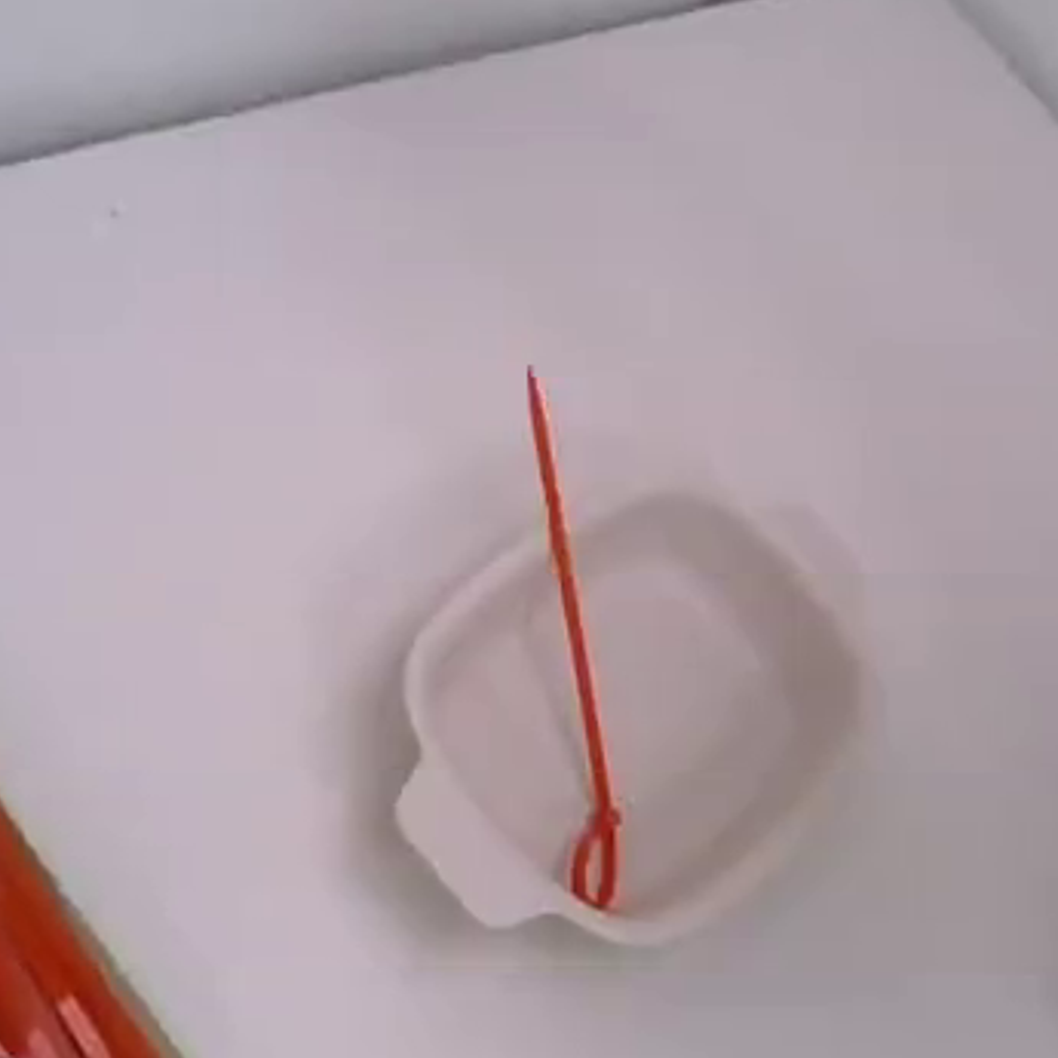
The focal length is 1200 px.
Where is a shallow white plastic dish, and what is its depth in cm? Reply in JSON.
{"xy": [731, 670], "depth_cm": 51.3}
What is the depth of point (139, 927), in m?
0.37
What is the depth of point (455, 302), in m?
0.54
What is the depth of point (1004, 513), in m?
0.64
